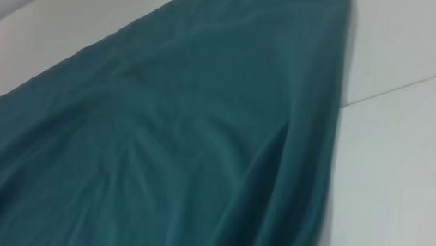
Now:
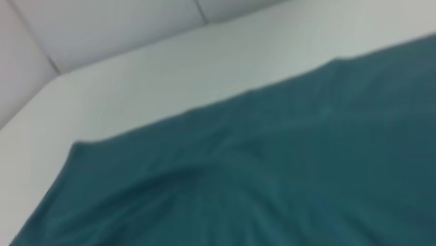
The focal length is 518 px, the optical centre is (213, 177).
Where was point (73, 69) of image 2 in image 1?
out of view
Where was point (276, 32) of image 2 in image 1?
out of view
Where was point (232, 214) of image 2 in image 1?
[118, 137]
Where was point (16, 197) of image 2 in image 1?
out of view
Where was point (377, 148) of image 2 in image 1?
[239, 52]
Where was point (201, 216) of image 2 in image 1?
[92, 145]
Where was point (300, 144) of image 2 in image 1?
[177, 62]
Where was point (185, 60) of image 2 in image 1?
[78, 3]
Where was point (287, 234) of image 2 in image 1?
[163, 144]
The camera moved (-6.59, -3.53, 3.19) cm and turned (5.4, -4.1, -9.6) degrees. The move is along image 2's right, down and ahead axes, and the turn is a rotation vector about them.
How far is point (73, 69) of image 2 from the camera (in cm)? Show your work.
Match in image 1: out of view, so can't triangulate
Estimated depth ≈ 109.6 cm
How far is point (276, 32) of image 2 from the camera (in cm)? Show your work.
Match in image 1: out of view, so can't triangulate
Estimated depth ≈ 75.9 cm
